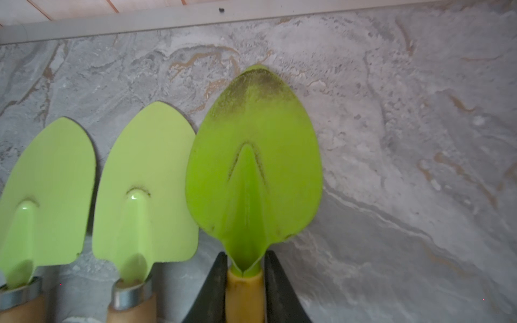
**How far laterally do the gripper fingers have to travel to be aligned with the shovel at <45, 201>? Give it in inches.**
5.2 in to the left

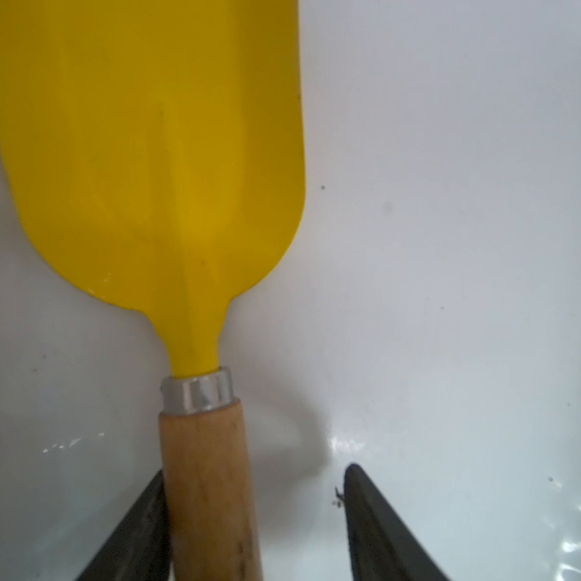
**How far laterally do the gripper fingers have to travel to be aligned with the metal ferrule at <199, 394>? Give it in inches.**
0.6 in to the left

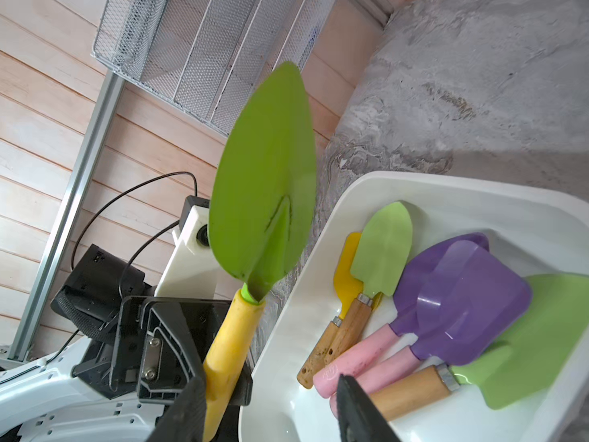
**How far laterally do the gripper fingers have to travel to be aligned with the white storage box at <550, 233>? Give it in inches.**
6.9 in to the right

